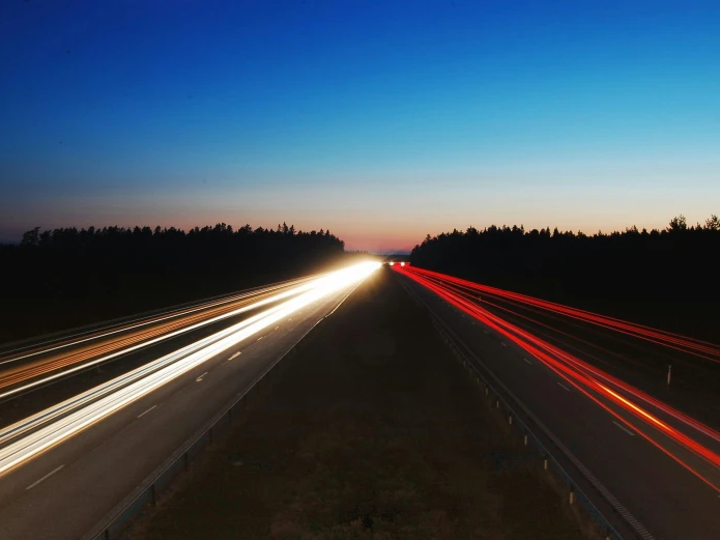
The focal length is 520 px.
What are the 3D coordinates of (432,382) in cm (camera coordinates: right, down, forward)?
(327, 510, 2320)

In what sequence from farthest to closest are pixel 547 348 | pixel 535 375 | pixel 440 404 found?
pixel 547 348 → pixel 535 375 → pixel 440 404

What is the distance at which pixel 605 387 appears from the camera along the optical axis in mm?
21896

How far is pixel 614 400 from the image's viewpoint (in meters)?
19.9

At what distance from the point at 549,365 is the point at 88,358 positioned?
23.5m

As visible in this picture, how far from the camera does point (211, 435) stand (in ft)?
50.2

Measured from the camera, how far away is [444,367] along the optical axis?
2644 cm

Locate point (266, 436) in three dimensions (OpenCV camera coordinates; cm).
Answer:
(-289, 518, 1603)

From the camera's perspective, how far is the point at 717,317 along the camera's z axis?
156ft

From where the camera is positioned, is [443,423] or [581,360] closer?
[443,423]

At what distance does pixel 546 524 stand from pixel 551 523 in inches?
5.3

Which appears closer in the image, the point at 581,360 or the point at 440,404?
the point at 440,404

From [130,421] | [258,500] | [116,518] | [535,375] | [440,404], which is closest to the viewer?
[116,518]

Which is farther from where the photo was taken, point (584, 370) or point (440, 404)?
point (584, 370)

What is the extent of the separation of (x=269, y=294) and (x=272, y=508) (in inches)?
2300

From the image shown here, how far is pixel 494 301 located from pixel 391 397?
149 ft

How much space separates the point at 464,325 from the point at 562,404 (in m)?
21.7

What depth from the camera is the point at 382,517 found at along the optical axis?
11139 mm

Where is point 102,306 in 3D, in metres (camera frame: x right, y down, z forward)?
(-26.30, 3.73, 53.00)

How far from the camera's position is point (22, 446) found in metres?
14.4

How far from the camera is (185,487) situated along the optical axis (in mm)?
12511

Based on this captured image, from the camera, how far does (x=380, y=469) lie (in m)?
13.7

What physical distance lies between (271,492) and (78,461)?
5.27m
